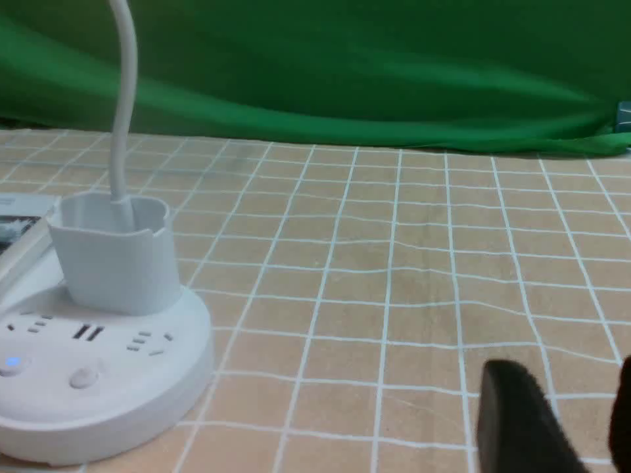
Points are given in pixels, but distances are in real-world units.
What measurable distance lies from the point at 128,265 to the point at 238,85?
13.27 inches

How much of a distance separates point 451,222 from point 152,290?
0.25 meters

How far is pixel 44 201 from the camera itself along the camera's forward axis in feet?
1.49

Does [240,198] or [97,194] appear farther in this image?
[240,198]

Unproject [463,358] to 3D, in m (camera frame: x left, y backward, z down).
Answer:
(-0.088, -0.349, 0.073)

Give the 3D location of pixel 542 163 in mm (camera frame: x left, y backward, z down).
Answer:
(-220, -568, -71)

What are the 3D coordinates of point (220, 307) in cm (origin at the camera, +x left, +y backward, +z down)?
(6.4, -40.4, 4.8)

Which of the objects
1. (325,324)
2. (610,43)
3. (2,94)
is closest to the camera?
(325,324)

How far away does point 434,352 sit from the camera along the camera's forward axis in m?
0.35

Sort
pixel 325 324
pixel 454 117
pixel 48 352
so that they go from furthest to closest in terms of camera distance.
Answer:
pixel 454 117
pixel 325 324
pixel 48 352

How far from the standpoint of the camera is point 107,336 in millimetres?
343

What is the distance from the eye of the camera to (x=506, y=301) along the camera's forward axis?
0.39 meters

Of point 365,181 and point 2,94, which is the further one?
point 2,94

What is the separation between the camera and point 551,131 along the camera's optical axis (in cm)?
57.4

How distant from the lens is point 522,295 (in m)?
0.40

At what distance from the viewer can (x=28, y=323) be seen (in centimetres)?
35.6

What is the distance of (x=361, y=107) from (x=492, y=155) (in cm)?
14.1

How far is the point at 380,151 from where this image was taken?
612mm

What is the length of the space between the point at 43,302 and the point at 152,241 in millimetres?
97

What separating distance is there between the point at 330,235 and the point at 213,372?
164 mm

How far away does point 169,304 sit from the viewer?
0.36 meters

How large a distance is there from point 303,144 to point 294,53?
0.310 feet
